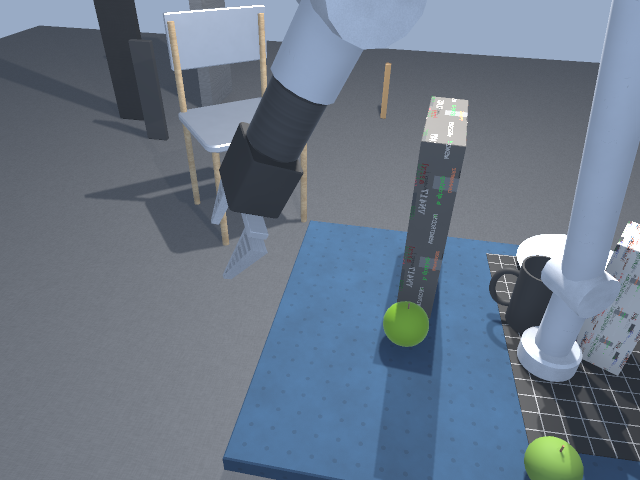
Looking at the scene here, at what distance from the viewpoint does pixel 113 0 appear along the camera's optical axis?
2.758 m

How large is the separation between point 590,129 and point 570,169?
2.514m

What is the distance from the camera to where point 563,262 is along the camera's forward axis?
60.9 cm

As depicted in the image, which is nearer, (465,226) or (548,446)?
(548,446)

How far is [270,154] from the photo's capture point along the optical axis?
335 mm

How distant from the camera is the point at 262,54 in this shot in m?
2.113

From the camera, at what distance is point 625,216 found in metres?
2.323

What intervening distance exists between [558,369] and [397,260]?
33.4cm

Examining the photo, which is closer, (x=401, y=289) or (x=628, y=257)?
(x=628, y=257)

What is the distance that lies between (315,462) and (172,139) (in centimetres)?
267.0

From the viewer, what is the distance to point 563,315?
0.636 metres

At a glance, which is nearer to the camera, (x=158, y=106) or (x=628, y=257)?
(x=628, y=257)

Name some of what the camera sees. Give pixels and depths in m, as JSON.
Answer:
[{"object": "box", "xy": [623, 317], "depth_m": 0.650}]

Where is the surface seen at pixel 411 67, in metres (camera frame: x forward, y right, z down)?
(4.269, 0.807, -1.521)

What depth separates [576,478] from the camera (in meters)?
0.528

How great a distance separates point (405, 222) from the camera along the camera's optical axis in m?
2.244

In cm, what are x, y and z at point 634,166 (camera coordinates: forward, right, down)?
(276.2, 179.4, -41.9)

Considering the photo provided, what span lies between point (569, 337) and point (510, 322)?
0.397 feet
